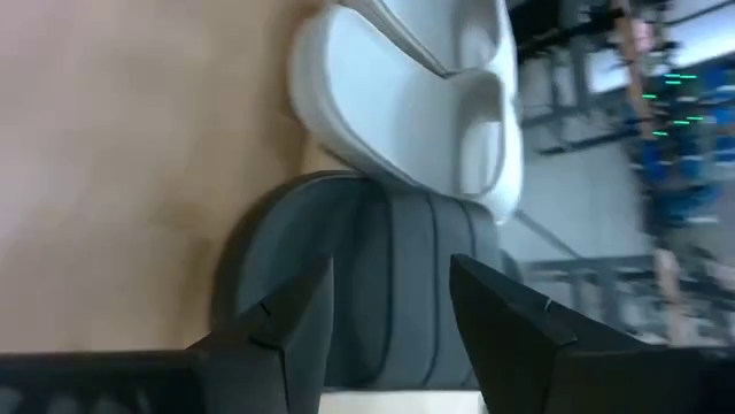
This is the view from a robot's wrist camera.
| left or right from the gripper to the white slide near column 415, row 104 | Right. |
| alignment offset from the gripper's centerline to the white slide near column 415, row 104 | 0.021 m right, 0.031 m up. |
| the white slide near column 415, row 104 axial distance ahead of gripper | 0.152 m. |
